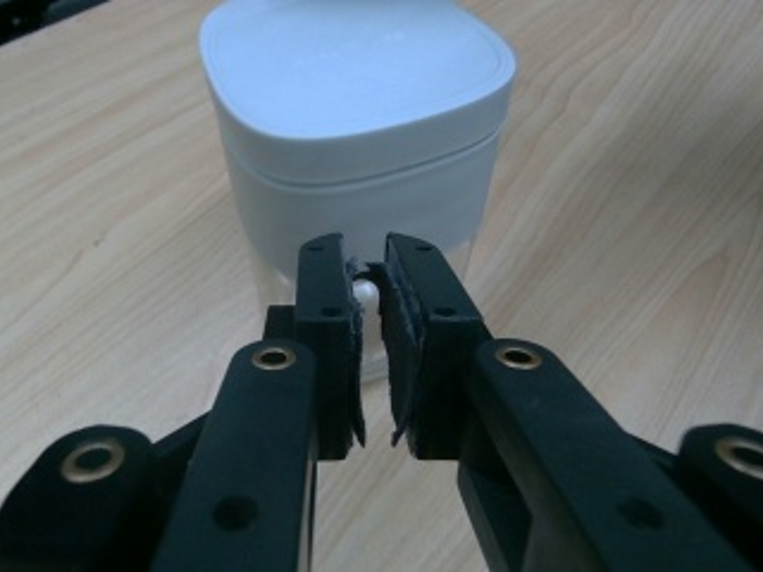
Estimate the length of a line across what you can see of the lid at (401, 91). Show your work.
Physical size ~ 7.3 cm
Edges: (213, 91), (509, 91)
Size in the image = 509 - 213 = 296 px
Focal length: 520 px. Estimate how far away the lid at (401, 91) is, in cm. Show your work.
Distance = focal length * physical size / size in the image = 520 * 7.3 / 296 = 12.8 cm
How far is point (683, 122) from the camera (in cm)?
29.7
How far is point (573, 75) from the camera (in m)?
0.335
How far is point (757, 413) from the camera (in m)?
0.188
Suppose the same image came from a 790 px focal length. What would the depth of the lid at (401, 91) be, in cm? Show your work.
Distance = focal length * physical size / size in the image = 790 * 7.3 / 296 = 19.5 cm
